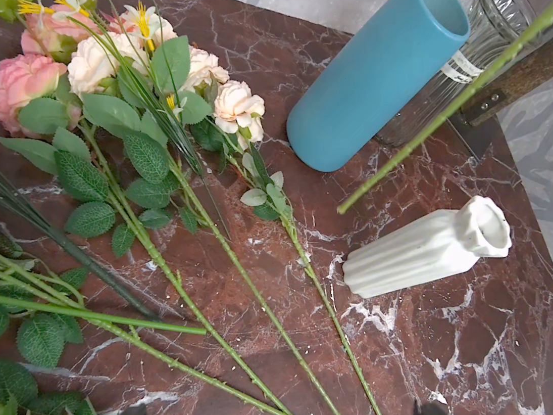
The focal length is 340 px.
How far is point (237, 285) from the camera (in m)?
0.365
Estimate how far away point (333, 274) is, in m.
0.425
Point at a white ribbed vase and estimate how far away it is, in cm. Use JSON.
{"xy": [428, 249], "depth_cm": 31.6}
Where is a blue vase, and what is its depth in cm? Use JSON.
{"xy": [370, 75], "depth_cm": 33.3}
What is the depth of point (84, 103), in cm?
30.2
